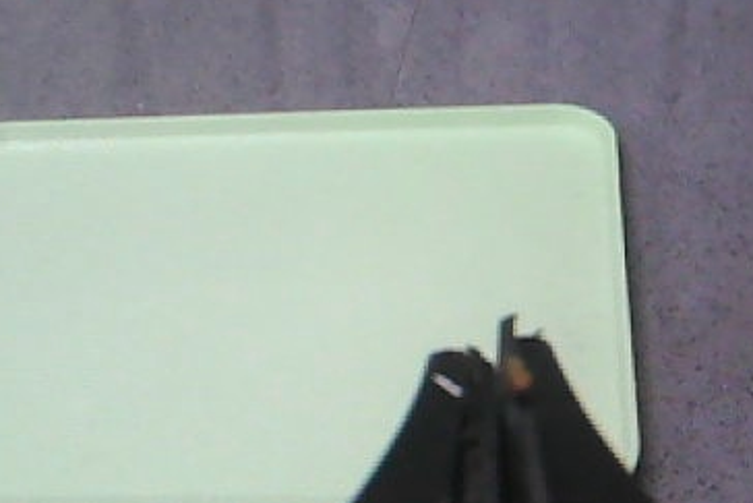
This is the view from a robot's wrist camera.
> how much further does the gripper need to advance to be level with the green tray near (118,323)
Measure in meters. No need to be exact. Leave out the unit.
0.29
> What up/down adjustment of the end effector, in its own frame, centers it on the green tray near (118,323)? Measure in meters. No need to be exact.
0.16 down
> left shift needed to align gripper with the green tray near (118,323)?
yes
